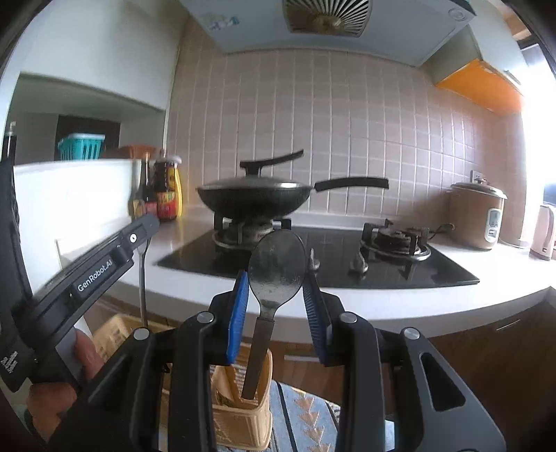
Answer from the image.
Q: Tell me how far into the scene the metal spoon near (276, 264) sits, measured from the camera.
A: 117 millimetres
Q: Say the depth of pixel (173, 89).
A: 766 millimetres
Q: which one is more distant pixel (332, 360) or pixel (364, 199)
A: Pixel (364, 199)
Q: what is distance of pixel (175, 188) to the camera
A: 781 millimetres
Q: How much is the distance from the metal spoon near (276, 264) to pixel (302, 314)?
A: 191 millimetres
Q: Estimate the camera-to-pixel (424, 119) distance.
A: 668 millimetres
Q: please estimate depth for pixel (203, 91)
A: 759 millimetres
